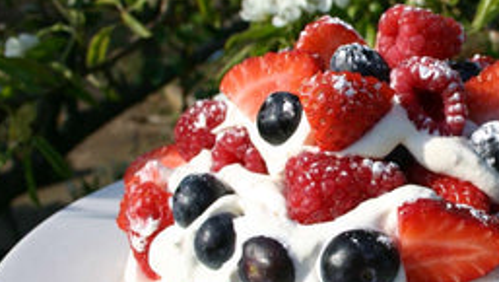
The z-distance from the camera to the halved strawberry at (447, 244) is 25.4 centimetres.
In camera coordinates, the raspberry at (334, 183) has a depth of 26.0 centimetres.
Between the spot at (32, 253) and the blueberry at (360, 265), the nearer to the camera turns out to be the blueberry at (360, 265).
